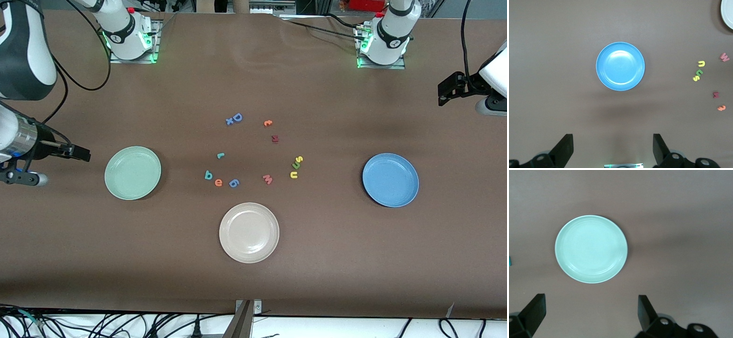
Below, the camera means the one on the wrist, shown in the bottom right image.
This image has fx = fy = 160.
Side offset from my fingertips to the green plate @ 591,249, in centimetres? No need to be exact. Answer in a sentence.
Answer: The horizontal offset in the image from the tool tip to the green plate @ 591,249 is 2 centimetres to the left.
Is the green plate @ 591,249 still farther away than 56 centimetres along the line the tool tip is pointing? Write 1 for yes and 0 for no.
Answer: 0
